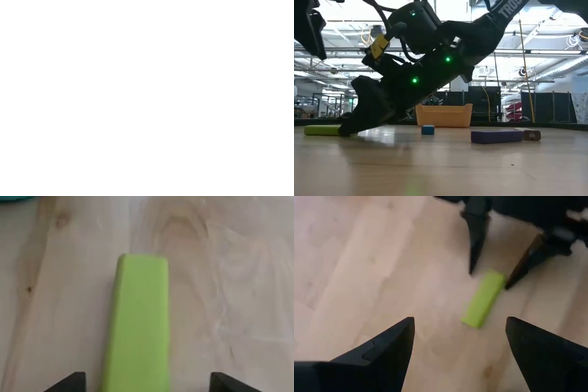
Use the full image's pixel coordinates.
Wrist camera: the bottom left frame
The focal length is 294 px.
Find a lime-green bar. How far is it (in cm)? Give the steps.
Position in the image: (137, 336)
Edges: (109, 336), (168, 341)
Size in the image = sqrt((168 - 109)^2 + (341 - 336)^2) = 59 px
Physical size ≈ 2.3 cm
Distance = focal length * physical size / size in the image = 294 * 2.3 / 59 = 11.5 cm
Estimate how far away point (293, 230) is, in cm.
17.6
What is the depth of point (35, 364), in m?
0.12
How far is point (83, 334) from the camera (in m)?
0.13
